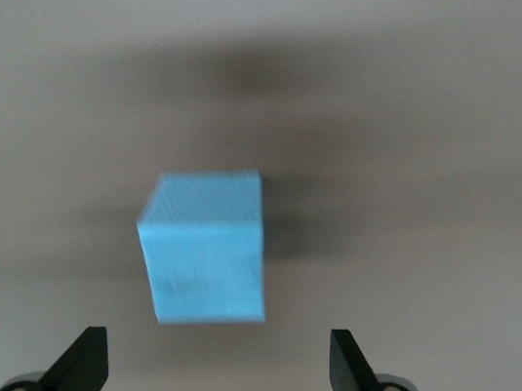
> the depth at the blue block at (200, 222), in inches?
7.6
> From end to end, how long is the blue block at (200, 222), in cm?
8.9
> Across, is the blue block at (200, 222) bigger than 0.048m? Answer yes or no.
Yes
